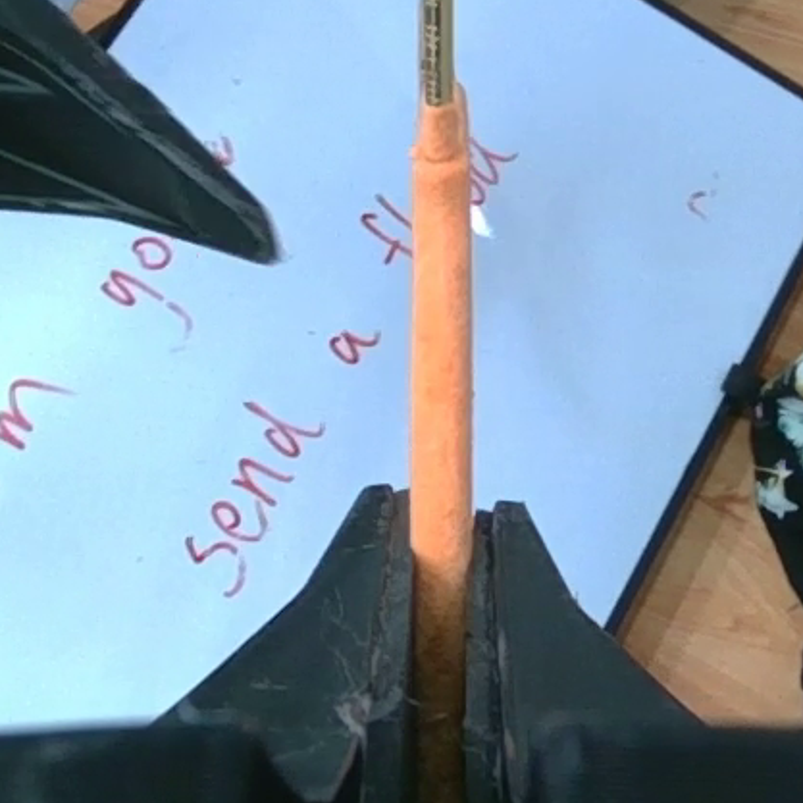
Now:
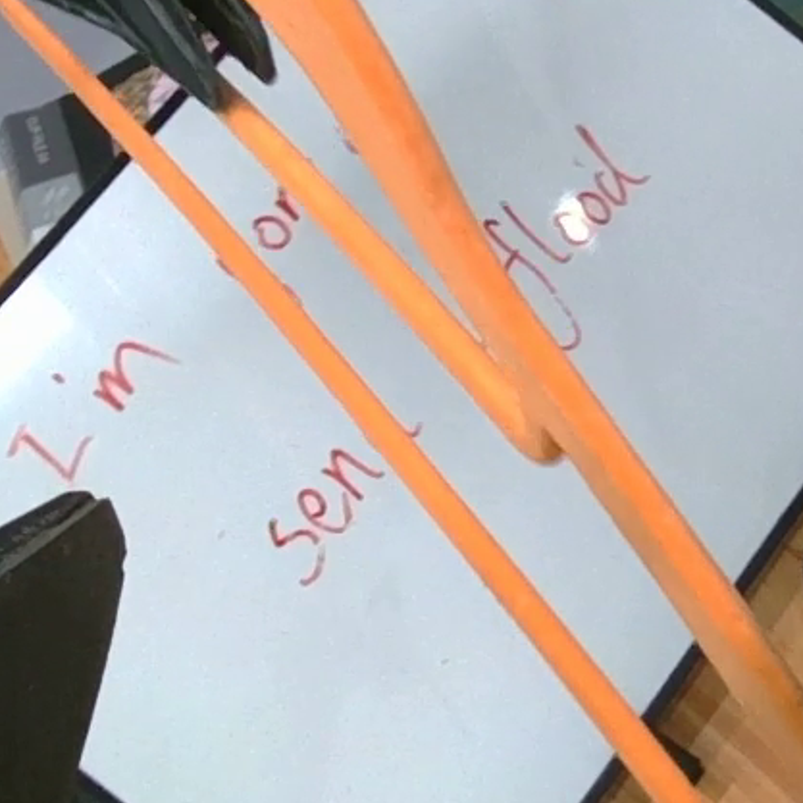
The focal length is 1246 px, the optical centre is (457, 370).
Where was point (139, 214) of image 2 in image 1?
[18, 248]
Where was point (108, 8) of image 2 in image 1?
moved
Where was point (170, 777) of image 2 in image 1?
out of view
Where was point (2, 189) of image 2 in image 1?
out of view
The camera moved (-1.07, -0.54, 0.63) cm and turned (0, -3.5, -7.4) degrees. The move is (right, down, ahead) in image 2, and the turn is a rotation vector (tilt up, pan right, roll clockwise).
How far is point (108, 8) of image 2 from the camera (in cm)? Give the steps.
Same point in image 1: it moved, so can't triangulate
Estimated depth ≈ 22.6 cm
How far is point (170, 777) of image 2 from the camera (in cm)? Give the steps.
Same point in image 1: out of view, so can't triangulate
Estimated depth ≈ 45.6 cm
